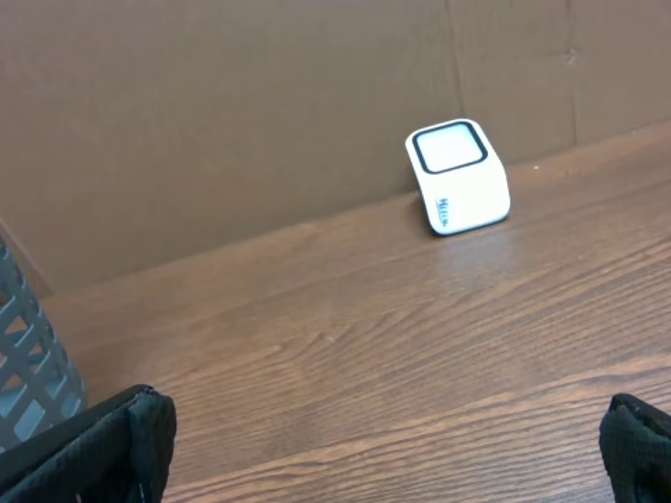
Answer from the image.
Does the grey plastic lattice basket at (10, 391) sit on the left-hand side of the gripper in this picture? yep
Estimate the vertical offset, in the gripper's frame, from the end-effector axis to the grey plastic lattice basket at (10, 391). 121mm down
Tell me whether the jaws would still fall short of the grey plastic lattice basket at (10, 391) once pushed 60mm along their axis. yep
